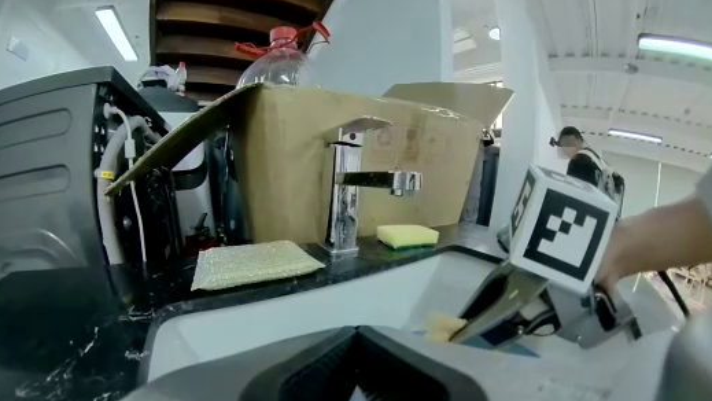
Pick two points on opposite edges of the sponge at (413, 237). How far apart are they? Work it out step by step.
True size ≈ 10.6 cm
Edges: (377, 237), (438, 237)
Size in the image = 438 − 377 = 61 px
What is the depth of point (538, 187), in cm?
11.3
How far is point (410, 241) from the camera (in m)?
0.327
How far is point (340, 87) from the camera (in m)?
1.248
